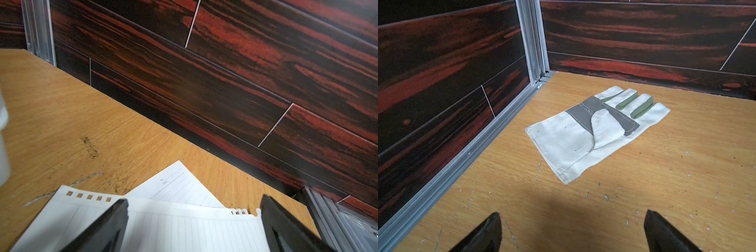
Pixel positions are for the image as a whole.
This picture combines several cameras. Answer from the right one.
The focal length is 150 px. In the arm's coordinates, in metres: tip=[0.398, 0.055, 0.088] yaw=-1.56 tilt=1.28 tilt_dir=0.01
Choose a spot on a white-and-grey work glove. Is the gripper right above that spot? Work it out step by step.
White-and-grey work glove: at (583, 135)
Spot straight below the gripper: (569, 249)
Error right in the image ≈ 0.024 m
Error up in the image ≈ 0.148 m
Image right, in the arm's axes = (cos(yaw), sin(yaw)) = (cos(-1.56), sin(-1.56)) = (0.011, -1.000)
Image up, in the arm's axes = (-sin(yaw), cos(yaw)) = (1.000, 0.011)
Move = error right × image right + error up × image up = 0.024 × (0.011, -1.000) + 0.148 × (1.000, 0.011) = (0.148, -0.022) m
New position = tip + move = (0.398, 0.055) + (0.148, -0.022) = (0.546, 0.033) m
Distance to move = √(0.148² + (-0.022)²) = 0.150 m
Lined up (within 0.02 m)? 0.150 ≥ 0.02, so no
